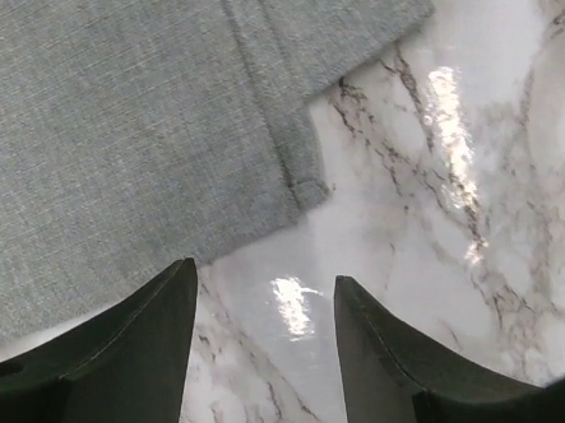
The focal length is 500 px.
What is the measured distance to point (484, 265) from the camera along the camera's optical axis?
18.0cm

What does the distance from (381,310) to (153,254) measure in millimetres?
101

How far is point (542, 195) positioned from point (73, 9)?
6.64 inches

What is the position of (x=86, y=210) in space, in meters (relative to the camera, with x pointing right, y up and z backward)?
(-0.071, 0.000, -0.179)

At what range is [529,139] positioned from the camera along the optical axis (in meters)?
0.168

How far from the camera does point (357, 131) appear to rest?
17.0 centimetres

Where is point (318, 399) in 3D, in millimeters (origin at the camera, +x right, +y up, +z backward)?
(14, -75, -197)

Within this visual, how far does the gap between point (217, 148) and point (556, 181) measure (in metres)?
0.117

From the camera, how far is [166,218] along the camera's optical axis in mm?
180

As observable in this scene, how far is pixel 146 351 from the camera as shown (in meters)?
0.104

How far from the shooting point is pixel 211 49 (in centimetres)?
16.2

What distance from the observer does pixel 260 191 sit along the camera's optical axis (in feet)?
0.576

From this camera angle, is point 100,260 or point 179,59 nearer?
point 179,59

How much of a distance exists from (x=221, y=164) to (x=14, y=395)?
120 mm

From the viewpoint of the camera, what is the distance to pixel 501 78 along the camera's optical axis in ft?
0.536

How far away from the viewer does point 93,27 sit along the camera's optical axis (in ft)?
0.532

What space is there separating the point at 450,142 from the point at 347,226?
4.5 centimetres

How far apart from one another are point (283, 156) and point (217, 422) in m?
0.113

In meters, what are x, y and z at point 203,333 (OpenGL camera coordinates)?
(-0.031, -0.047, -0.192)
